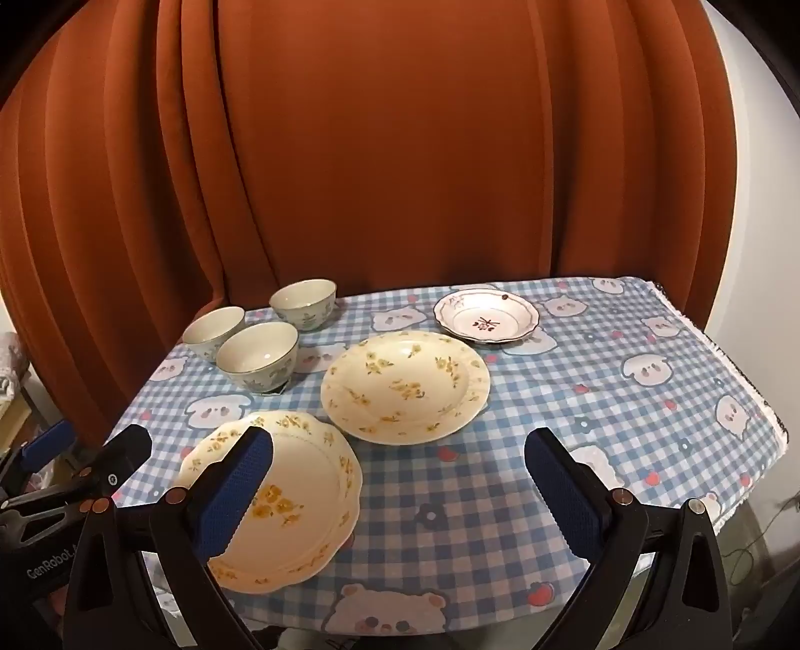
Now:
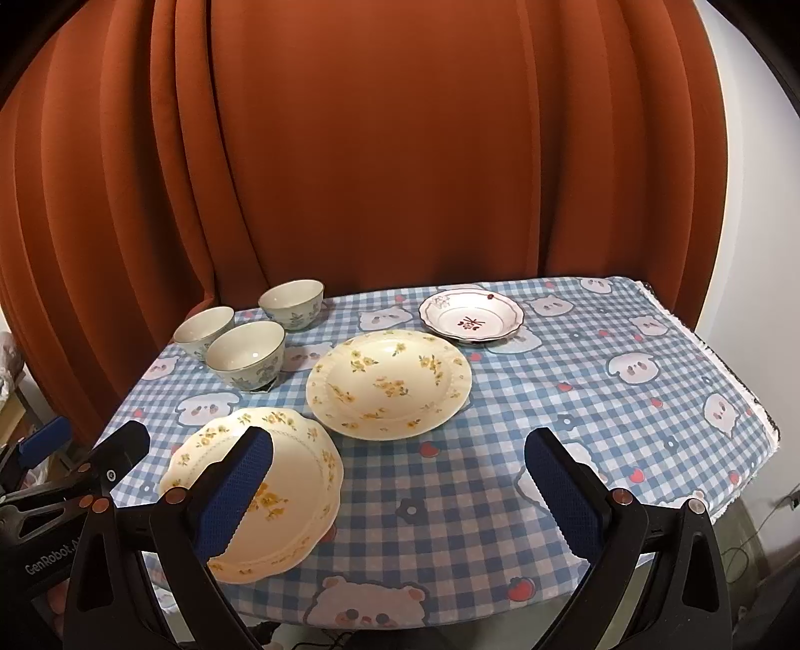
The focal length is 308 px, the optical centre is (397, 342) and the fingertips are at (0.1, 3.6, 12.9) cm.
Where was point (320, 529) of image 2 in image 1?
[339, 537]
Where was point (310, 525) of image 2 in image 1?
[328, 533]
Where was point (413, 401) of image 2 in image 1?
[431, 404]
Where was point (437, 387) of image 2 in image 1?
[455, 390]
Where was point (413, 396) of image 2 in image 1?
[430, 399]
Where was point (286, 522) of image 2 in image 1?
[303, 529]
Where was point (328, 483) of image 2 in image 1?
[346, 489]
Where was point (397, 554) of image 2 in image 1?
[417, 560]
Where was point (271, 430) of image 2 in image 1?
[282, 433]
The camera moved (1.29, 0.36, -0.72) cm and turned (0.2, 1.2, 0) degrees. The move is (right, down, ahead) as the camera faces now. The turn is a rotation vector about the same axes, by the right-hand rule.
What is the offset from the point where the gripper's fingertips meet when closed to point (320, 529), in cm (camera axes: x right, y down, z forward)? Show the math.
Match in image 1: (339, 537)
Lens distortion: too large to triangulate
Depth by eye ≈ 22.0 cm
Right of the camera ≈ -6.5 cm
Down from the camera ≈ 15.8 cm
From the fingertips = (right, down, depth) − fingertips = (-6.5, 15.8, 22.0) − (0.1, 3.6, 12.9) = (-6.6, 12.2, 9.1) cm
Between the fingers? no
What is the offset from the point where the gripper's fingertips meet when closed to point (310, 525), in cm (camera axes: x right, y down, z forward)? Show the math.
Match in image 1: (328, 533)
Lens distortion: too large to triangulate
Depth by eye ≈ 23.4 cm
Right of the camera ≈ -7.8 cm
Down from the camera ≈ 16.5 cm
From the fingertips = (right, down, depth) − fingertips = (-7.8, 16.5, 23.4) − (0.1, 3.6, 12.9) = (-7.9, 12.9, 10.5) cm
Between the fingers? no
